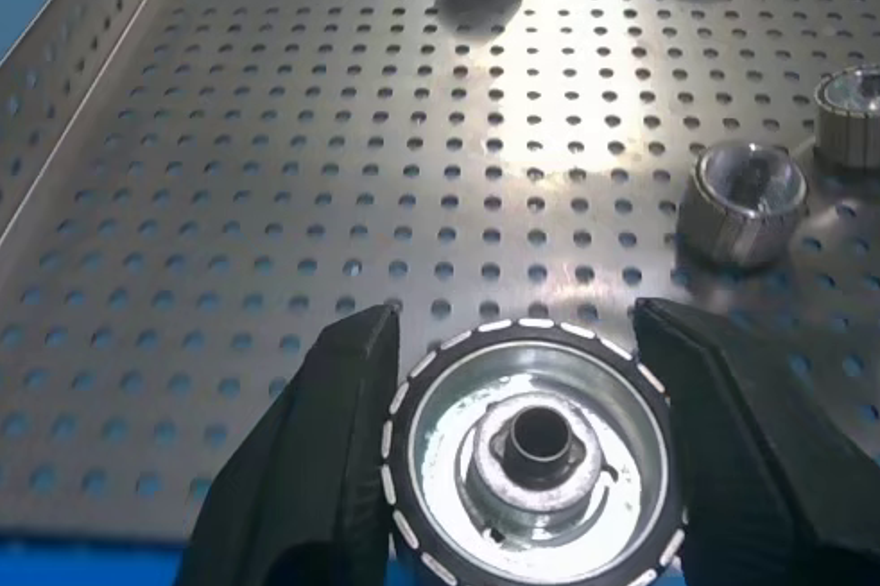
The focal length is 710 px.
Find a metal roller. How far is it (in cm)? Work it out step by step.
Pixel: (746, 199)
Opposite edges: (689, 186), (798, 222)
Apparent size = sqrt((798 - 689)^2 + (222 - 186)^2) = 115 px
Actual size: about 3.5 cm
Distance = focal length * actual size / apparent size = 710 * 3.5 / 115 = 21.6 cm
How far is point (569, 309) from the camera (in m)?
0.222
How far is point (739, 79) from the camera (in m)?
0.289
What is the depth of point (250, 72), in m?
0.308
